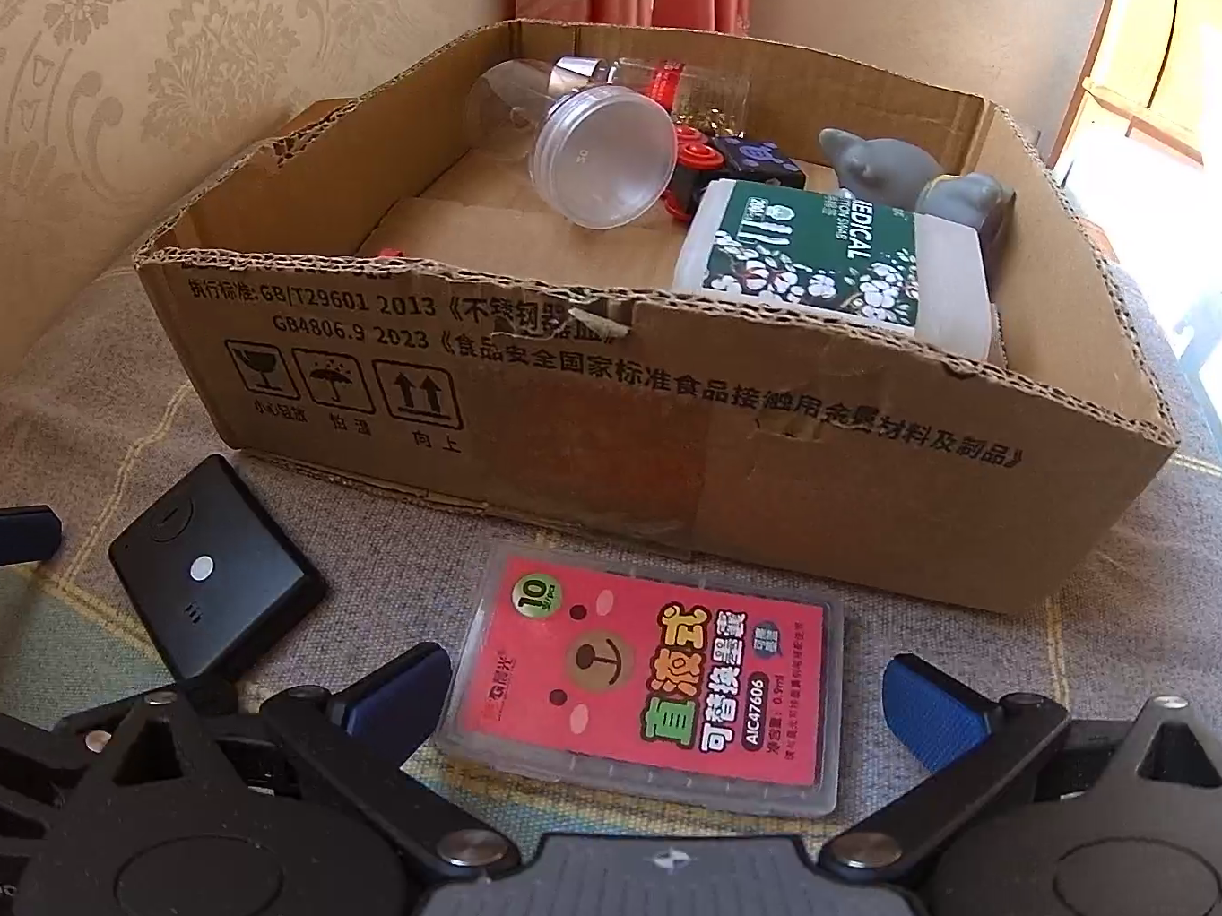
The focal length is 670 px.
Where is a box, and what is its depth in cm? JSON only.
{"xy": [531, 372], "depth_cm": 13.0}
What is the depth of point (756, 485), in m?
0.143
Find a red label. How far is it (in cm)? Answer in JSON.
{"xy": [591, 663], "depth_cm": 15.5}
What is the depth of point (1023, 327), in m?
0.199
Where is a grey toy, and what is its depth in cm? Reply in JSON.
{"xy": [899, 174], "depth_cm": 22.2}
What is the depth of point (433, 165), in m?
0.258
